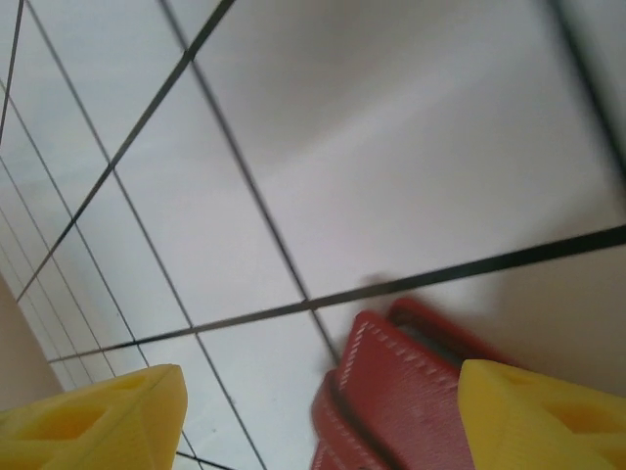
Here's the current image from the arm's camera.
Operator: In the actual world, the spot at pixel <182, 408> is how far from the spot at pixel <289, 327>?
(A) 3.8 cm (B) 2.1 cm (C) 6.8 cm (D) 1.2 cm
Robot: (C) 6.8 cm
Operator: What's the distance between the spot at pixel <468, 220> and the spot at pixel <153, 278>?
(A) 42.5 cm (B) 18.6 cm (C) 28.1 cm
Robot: (B) 18.6 cm
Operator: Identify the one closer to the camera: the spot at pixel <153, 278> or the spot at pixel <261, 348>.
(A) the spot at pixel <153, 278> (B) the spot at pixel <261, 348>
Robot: (B) the spot at pixel <261, 348>
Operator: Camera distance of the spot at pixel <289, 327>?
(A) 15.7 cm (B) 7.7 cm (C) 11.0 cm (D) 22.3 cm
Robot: (A) 15.7 cm
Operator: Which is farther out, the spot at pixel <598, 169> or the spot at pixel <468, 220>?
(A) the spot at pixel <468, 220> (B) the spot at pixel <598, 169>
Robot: (A) the spot at pixel <468, 220>
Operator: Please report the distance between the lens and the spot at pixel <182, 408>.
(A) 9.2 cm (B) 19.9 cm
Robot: (A) 9.2 cm
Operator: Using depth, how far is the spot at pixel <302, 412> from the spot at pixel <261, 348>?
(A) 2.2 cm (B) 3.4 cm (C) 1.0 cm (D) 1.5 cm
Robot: (B) 3.4 cm
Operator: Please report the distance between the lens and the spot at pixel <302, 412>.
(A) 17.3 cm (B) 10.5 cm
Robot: (A) 17.3 cm
